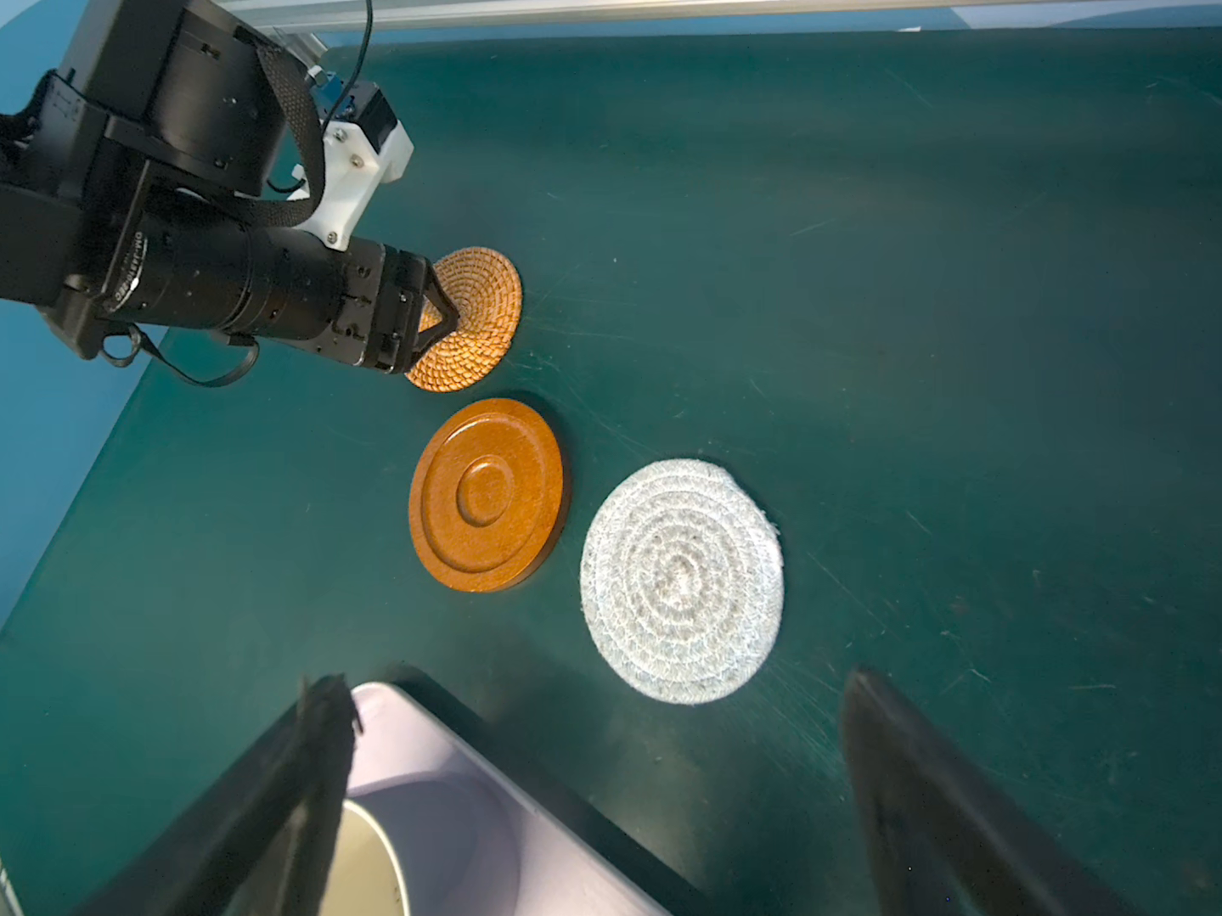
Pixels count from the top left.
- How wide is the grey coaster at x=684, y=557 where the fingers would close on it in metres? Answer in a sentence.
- The physical width of the grey coaster at x=684, y=557 comes out to 0.103 metres.
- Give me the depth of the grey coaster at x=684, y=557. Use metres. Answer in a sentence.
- The picture puts the grey coaster at x=684, y=557 at a depth of 0.290 metres.
